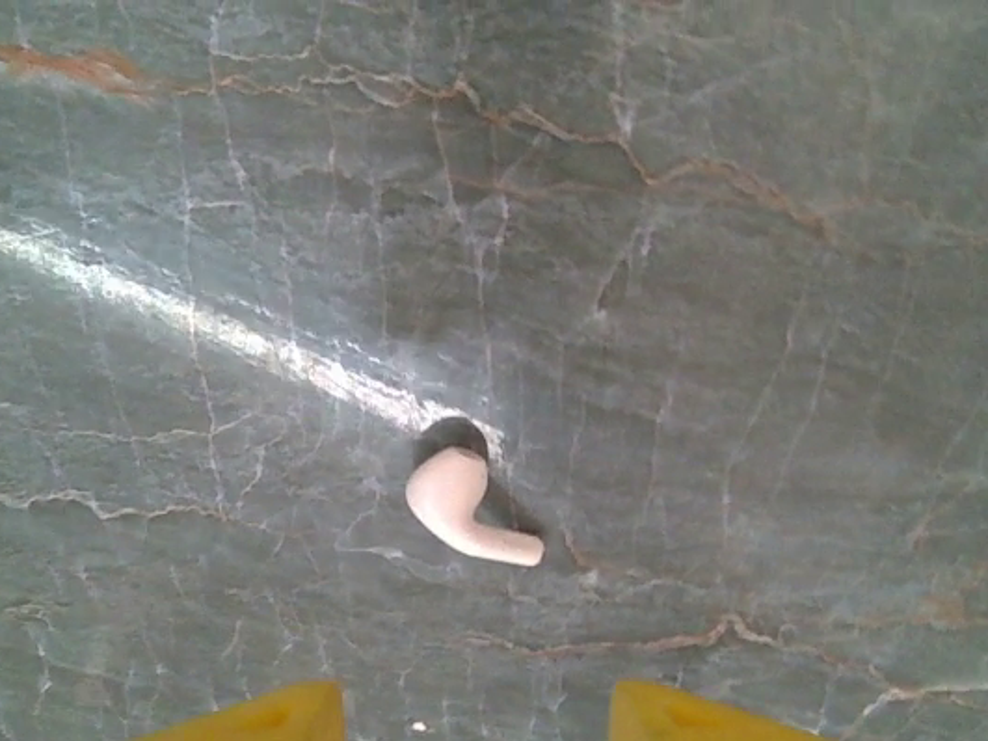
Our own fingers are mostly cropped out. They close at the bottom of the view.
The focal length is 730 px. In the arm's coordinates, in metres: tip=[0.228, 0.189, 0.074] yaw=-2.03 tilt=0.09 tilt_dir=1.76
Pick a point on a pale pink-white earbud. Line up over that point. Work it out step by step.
Pale pink-white earbud: at (443, 492)
Going straight down, the gripper lands at: (495, 488)
Offset right in the picture ≈ -0.010 m
Offset up in the picture ≈ 0.002 m
Picture right, in the arm's axes = (cos(yaw), sin(yaw)) = (cos(-2.03), sin(-2.03)) = (-0.443, -0.896)
Picture up, in the arm's axes = (-sin(yaw), cos(yaw)) = (0.896, -0.443)
Move = offset right × picture right + offset up × picture up = -0.010 × (-0.443, -0.896) + 0.002 × (0.896, -0.443) = (0.006, 0.008) m
New position = tip + move = (0.228, 0.189) + (0.006, 0.008) = (0.234, 0.197) m
Distance to move = √(0.006² + 0.008²) = 0.010 m
Already lined up (within 0.02 m)? 0.010 < 0.02, so yes
